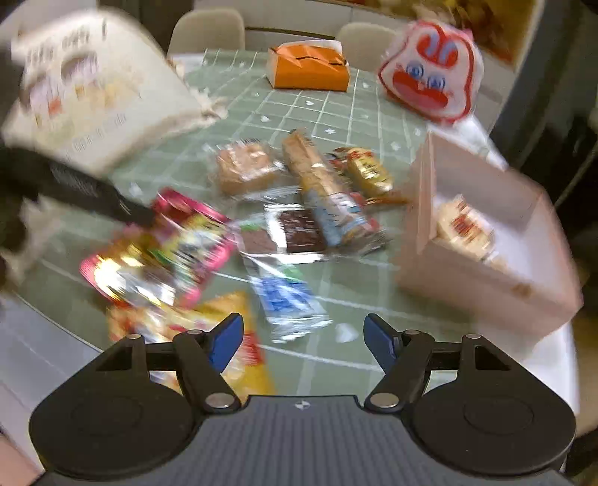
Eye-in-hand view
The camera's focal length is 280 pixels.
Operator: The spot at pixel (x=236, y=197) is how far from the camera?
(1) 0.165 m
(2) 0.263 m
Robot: (2) 0.263 m
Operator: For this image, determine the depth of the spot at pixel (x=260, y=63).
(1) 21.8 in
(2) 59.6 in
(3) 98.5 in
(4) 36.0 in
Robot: (1) 21.8 in
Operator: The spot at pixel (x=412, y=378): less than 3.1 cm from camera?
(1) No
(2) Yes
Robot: (1) No
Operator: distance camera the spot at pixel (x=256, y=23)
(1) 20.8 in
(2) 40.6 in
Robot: (2) 40.6 in
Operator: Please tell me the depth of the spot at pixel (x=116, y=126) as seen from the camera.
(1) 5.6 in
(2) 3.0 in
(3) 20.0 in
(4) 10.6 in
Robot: (4) 10.6 in
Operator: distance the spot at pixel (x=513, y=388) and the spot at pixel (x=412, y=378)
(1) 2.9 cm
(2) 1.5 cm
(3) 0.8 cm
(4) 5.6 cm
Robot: (1) 2.9 cm
